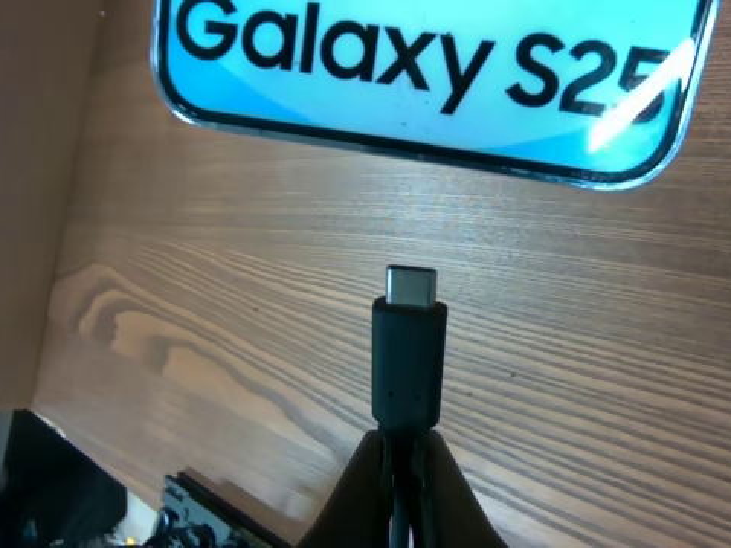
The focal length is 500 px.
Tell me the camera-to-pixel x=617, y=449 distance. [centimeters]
27.2 centimeters.
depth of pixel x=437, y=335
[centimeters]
8.7 centimeters.
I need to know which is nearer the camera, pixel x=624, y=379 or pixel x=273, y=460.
Pixel x=624, y=379.
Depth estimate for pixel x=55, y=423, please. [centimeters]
71.5 centimeters.
